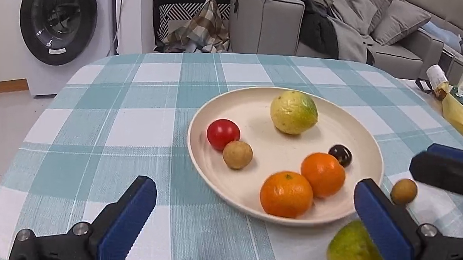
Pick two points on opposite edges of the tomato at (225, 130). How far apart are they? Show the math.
Real size ≈ 3.1 cm
Edges: (209, 142), (235, 124)
Size in the image = √((235 - 209)² + (142 - 124)²) = 32 px
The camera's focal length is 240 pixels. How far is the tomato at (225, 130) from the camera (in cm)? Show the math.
Depth = focal length × real size / size in the image = 240 × 3.1 / 32 = 23.2 cm
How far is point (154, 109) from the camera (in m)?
0.285
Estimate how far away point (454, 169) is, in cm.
9.2
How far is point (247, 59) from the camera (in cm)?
46.6
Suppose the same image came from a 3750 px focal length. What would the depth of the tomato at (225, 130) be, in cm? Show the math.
Depth = focal length × real size / size in the image = 3750 × 3.1 / 32 = 363.3 cm
